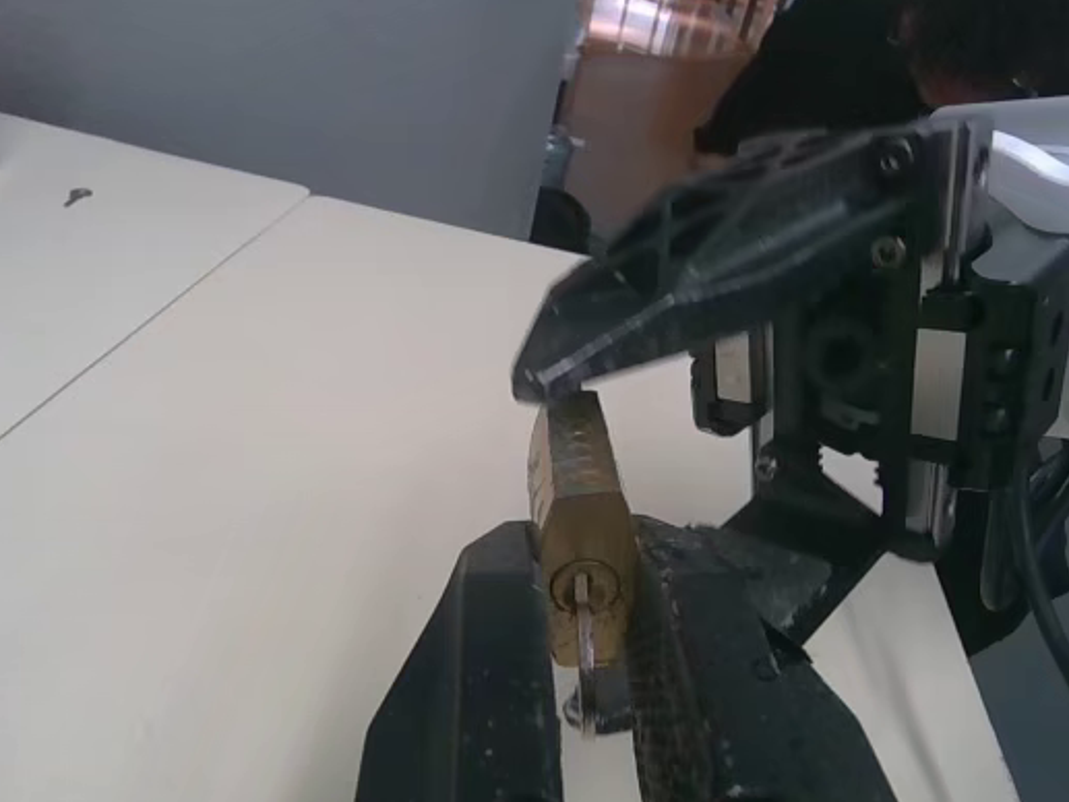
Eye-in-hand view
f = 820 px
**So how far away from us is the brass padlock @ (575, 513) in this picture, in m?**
0.090 meters

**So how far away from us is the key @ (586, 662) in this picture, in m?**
0.092 meters

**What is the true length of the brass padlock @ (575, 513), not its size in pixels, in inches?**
1.3 inches

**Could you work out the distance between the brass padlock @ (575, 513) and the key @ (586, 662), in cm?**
1.7 centimeters

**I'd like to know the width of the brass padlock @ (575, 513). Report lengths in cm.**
1.0 centimeters

